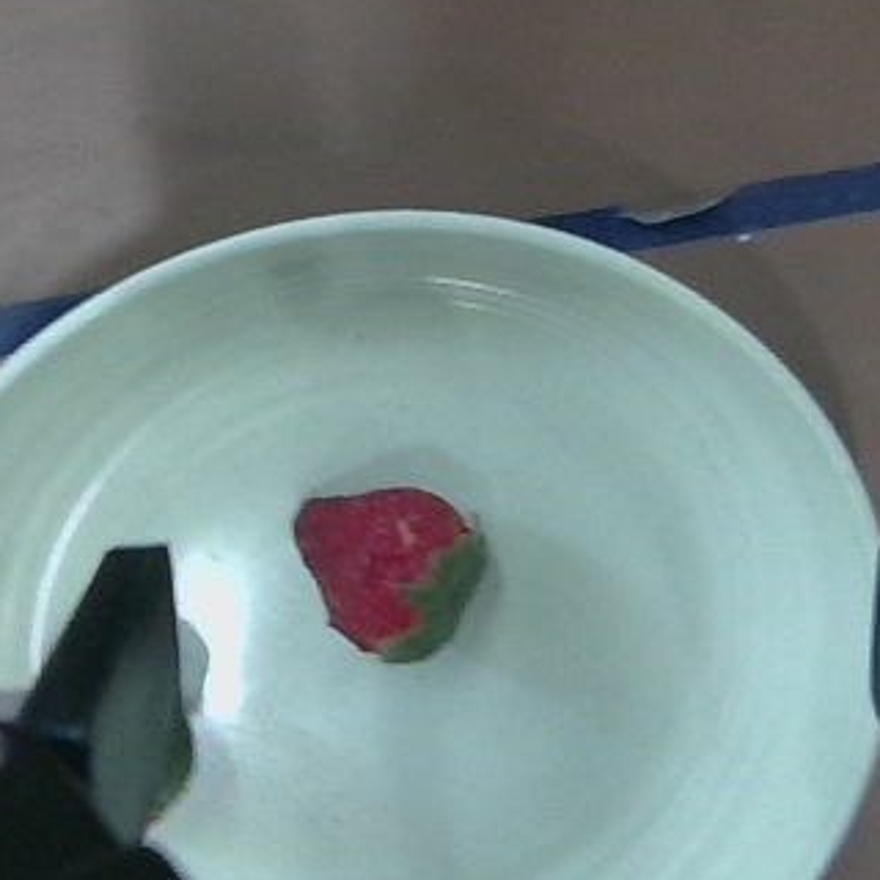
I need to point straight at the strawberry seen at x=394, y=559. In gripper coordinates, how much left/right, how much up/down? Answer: Go 20 mm to the left and 27 mm down.
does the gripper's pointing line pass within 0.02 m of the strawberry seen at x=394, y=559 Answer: No.
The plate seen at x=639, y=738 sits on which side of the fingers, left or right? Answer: My answer: right.
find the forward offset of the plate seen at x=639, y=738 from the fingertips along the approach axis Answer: Roughly 101 mm.
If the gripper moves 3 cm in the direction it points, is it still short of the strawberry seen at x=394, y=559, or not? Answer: Yes.
